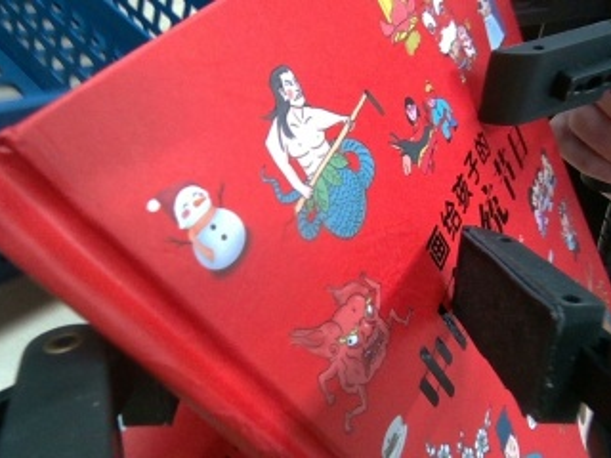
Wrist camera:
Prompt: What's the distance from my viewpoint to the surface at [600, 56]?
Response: 12.5 centimetres.

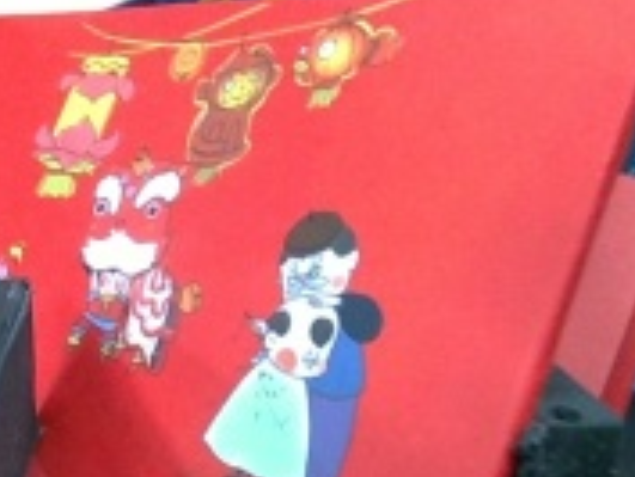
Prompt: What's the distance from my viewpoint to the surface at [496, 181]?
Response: 7.8 centimetres.

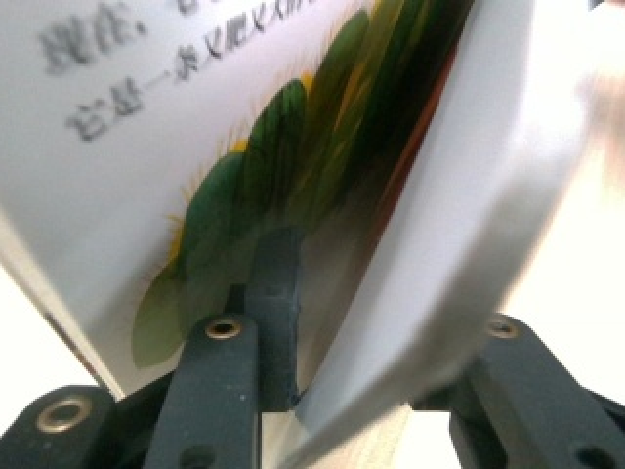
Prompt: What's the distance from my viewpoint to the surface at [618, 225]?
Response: 21.1 centimetres.

